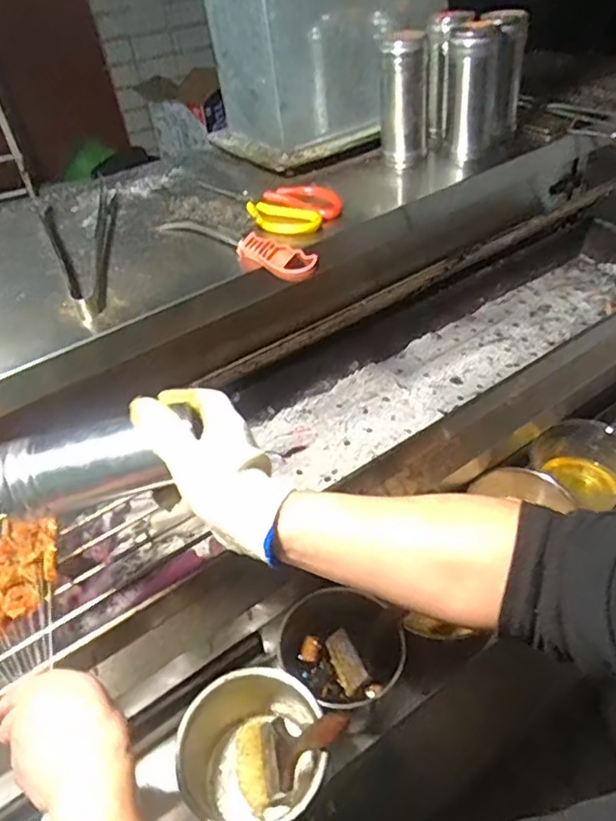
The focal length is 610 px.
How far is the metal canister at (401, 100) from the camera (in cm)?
79.1
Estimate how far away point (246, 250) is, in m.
0.671
